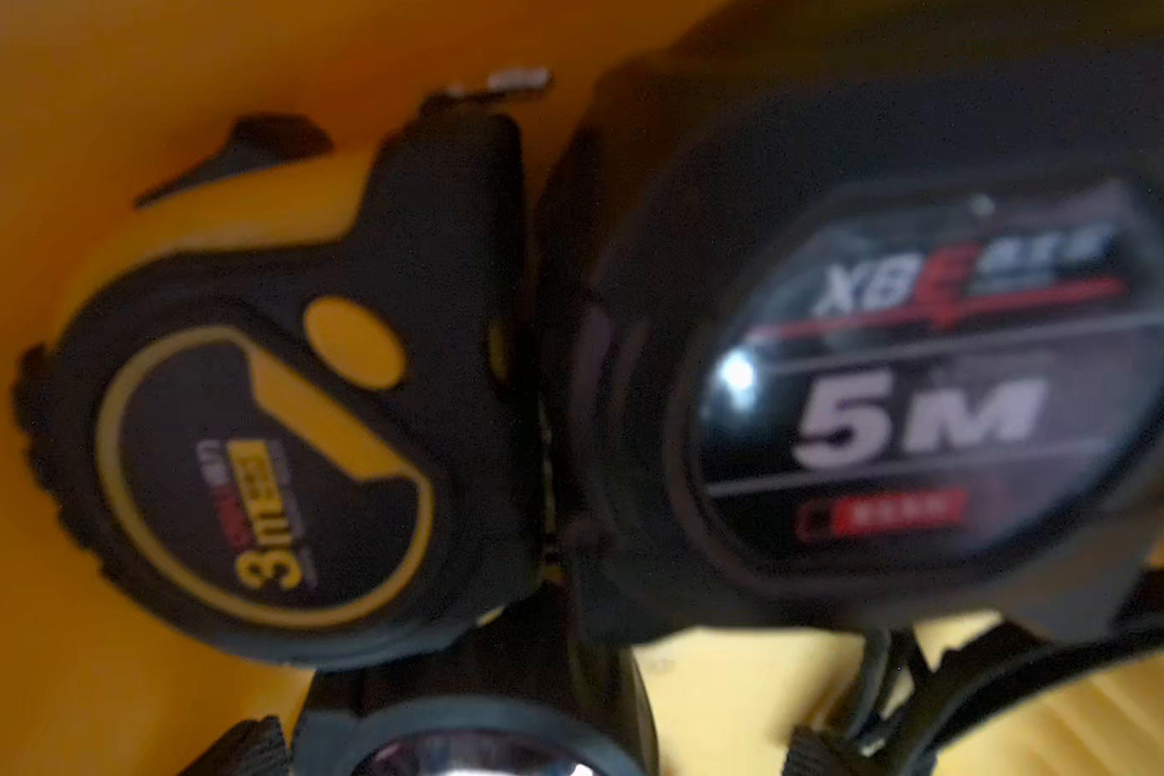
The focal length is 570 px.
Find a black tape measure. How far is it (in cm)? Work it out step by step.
Pixel: (279, 411)
Opposite edges: (16, 408), (526, 376)
Apparent size = √((526 - 16)² + (408 - 376)²) = 511 px
True size ≈ 5.9 cm
Depth = focal length × true size / apparent size = 570 × 5.9 / 511 = 6.6 cm
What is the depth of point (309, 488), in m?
0.065
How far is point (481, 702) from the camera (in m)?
0.079
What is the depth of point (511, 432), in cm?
6.3
